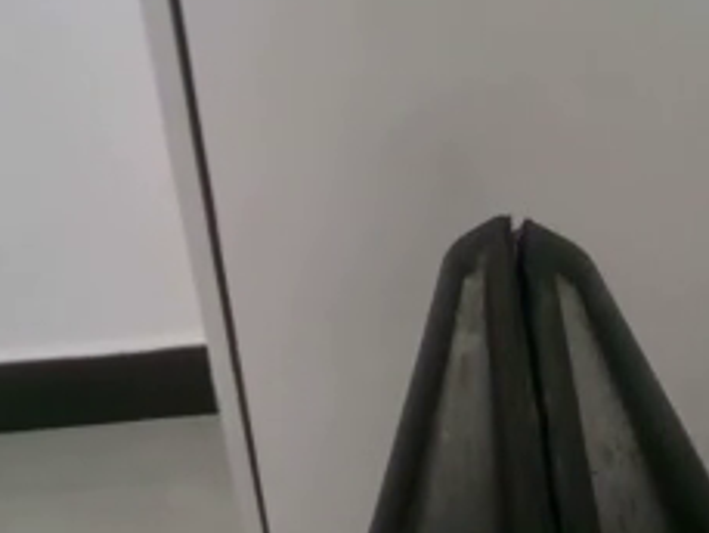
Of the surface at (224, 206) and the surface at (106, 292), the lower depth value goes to the surface at (224, 206).
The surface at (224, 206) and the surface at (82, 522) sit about 49.8 cm from each other.
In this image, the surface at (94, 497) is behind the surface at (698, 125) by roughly 42.1 cm.
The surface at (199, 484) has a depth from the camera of 84.1 cm.
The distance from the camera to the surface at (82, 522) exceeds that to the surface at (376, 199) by 40.1 cm.
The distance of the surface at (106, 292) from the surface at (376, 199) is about 45.1 cm.
